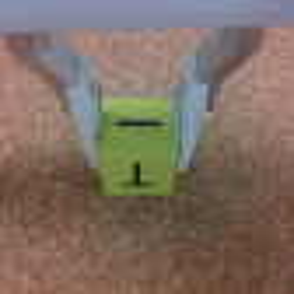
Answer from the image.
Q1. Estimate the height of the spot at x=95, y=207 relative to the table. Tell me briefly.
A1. Measured up from the table, the spot at x=95, y=207 is at 0 millimeters.

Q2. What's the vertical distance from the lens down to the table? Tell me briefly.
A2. The lens's height over the table is 163 millimeters.

